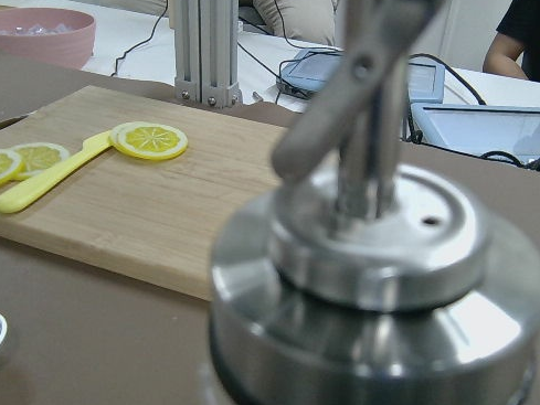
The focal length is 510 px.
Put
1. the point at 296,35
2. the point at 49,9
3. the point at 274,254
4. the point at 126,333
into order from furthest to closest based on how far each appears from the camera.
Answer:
the point at 296,35 → the point at 49,9 → the point at 126,333 → the point at 274,254

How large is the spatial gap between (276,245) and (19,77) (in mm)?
581

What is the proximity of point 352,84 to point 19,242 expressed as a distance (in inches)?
11.97

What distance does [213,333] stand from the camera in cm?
17.4

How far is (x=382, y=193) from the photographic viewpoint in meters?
0.152

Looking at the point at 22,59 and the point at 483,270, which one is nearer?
the point at 483,270

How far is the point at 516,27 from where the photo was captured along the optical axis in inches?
54.11

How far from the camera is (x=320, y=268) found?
0.476 feet

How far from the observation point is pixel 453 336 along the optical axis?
14.2 cm

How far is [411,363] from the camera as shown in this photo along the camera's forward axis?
0.136m

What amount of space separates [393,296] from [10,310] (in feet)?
0.831

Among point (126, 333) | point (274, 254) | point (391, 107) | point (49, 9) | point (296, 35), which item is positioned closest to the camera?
point (391, 107)

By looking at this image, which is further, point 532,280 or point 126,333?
point 126,333

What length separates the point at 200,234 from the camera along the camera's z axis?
1.159 feet

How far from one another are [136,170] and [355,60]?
320mm

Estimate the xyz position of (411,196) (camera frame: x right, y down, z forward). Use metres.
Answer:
(0.047, -0.002, 0.166)

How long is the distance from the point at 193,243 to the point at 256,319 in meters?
0.200

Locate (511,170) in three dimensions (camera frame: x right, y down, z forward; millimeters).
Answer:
(239, -32, 495)

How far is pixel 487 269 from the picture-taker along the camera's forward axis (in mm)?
160

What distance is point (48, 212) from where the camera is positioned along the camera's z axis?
1.202 ft

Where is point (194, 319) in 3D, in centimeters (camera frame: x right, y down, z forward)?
(-4.5, 7.0, 30.7)

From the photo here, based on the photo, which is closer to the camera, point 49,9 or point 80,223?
point 80,223

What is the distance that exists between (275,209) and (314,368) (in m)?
0.051
